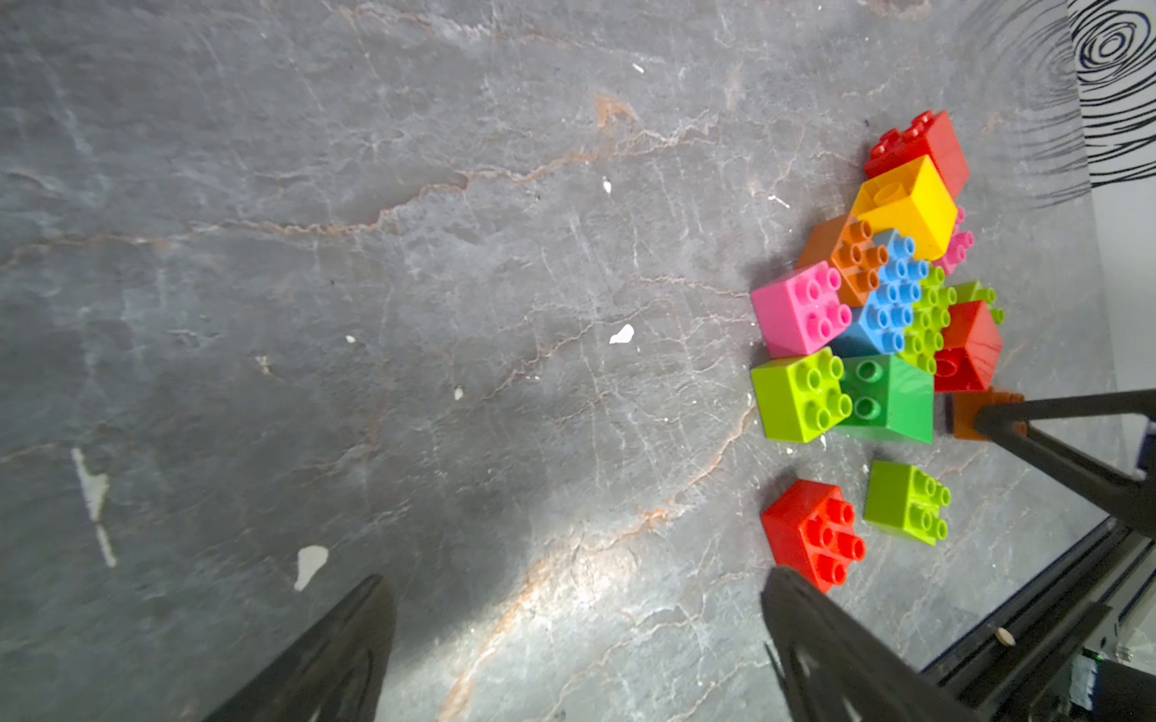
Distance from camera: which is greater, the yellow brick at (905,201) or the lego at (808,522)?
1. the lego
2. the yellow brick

2

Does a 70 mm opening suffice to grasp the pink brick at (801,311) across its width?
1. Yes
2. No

1

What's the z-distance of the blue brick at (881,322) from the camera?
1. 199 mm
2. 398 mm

1

